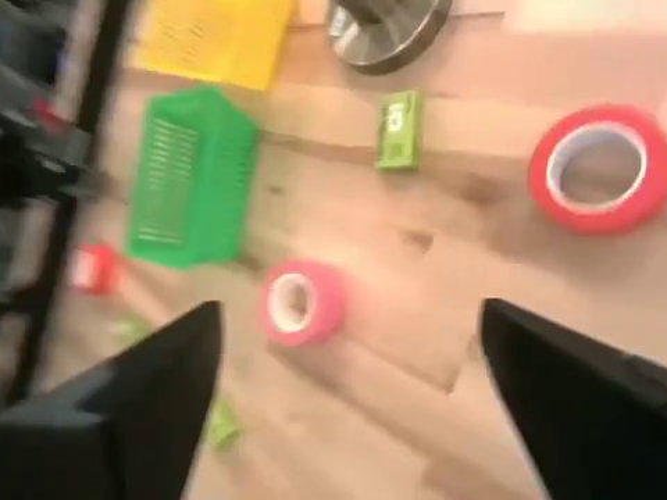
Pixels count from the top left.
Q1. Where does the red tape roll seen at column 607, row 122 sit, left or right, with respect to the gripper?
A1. right

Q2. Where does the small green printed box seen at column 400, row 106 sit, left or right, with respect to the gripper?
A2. right

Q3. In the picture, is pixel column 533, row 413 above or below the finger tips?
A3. below

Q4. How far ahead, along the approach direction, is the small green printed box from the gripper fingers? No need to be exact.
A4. roughly 218 millimetres

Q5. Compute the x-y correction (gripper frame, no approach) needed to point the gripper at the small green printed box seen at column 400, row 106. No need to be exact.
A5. right by 43 millimetres and up by 39 millimetres

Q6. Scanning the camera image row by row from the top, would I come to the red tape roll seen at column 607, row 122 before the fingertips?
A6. yes

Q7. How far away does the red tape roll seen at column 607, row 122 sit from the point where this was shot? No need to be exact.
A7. roughly 220 millimetres

